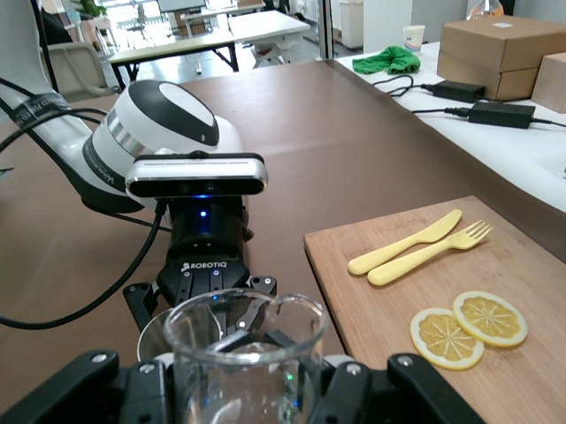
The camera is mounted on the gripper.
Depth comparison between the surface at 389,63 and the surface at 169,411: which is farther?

the surface at 389,63

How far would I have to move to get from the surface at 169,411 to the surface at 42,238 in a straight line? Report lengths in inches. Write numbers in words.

twenty-two inches

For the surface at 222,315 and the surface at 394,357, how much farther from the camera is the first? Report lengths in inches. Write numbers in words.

one inch

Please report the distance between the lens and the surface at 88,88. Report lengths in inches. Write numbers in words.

eighty-two inches

